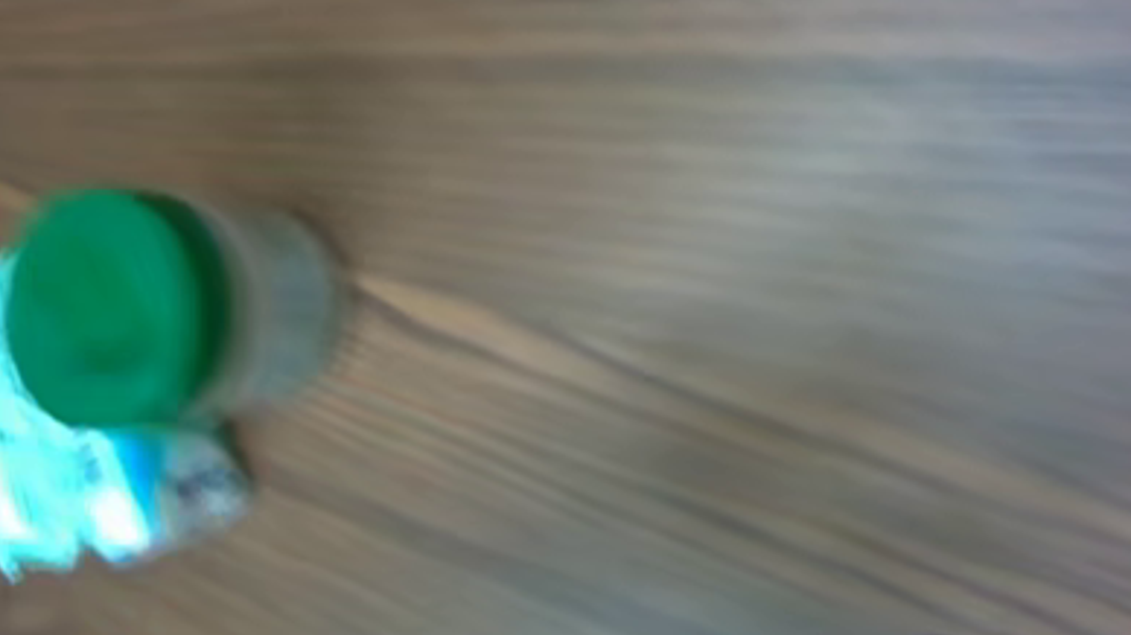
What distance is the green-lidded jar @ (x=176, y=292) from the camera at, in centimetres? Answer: Depth: 23.7 centimetres.
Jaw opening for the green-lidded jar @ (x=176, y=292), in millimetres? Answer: I'd say 59 millimetres.
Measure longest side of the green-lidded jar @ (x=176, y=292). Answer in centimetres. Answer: About 9.9 centimetres, I think.
